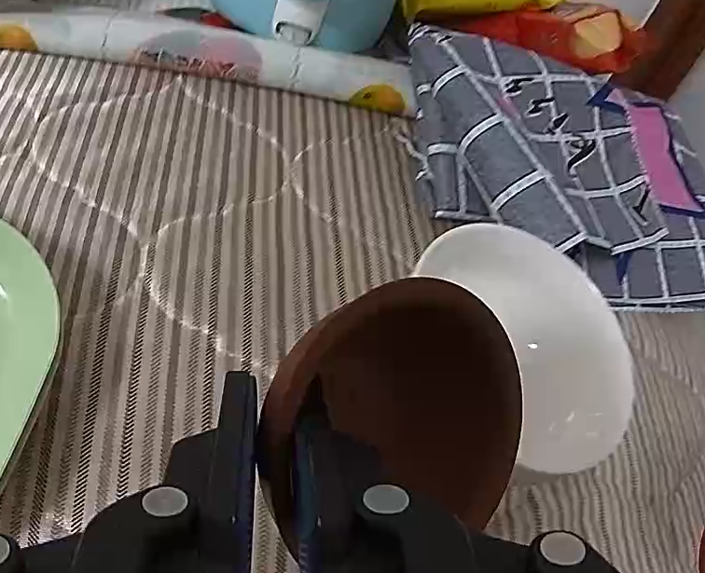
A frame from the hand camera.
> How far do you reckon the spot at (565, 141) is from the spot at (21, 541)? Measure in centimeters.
38.3 cm or so.
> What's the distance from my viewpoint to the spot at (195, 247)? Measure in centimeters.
Its depth is about 27.0 cm.
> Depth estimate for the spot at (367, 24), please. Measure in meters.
It's roughly 0.382 m from the lens.
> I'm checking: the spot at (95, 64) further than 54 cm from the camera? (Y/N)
N
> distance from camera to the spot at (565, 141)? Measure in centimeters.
Depth: 36.7 cm.
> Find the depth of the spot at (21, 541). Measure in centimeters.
I'd estimate 16.9 cm.
